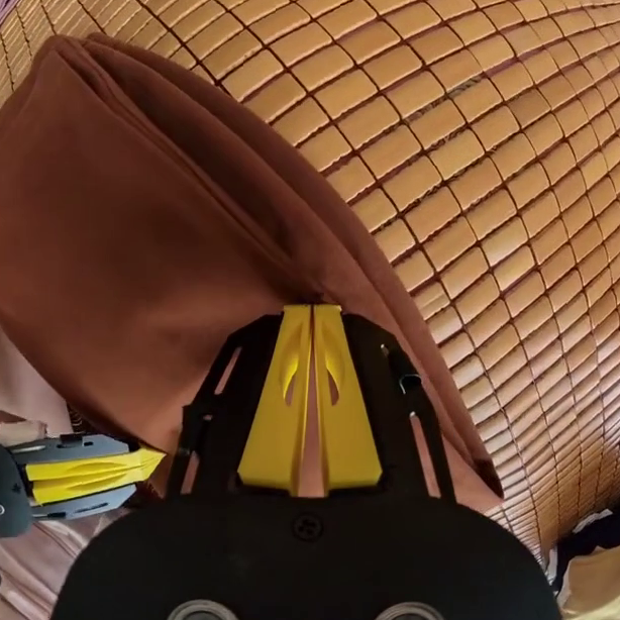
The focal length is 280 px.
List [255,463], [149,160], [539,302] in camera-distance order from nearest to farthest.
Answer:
[255,463] → [149,160] → [539,302]

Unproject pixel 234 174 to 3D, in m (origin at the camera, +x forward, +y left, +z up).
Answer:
(0.155, 0.045, 0.081)

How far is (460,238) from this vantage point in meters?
0.183

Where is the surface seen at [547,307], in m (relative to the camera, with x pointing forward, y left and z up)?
(0.196, -0.208, 0.002)

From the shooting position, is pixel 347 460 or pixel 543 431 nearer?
pixel 347 460

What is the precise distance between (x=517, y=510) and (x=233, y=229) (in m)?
0.476

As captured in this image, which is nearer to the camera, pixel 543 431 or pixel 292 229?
pixel 292 229

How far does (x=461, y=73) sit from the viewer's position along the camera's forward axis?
0.477ft

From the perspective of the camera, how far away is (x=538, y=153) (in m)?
0.158

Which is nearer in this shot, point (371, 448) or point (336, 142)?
point (371, 448)

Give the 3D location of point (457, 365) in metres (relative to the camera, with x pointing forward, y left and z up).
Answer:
(0.211, -0.121, -0.045)

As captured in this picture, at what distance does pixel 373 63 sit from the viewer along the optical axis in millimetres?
149

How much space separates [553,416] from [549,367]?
2.76 inches

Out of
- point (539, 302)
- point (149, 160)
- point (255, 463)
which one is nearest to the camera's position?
point (255, 463)

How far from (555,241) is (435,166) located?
0.412ft

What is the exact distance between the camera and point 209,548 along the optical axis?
0.040 meters

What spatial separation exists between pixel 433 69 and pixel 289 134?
0.118 m

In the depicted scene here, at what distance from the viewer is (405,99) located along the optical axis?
0.157 m

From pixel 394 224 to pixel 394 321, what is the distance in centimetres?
6.5

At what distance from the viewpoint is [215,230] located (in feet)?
0.531

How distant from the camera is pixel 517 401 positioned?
22.0 cm

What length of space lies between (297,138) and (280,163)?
2.5cm

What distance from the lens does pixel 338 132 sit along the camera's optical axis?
0.165m
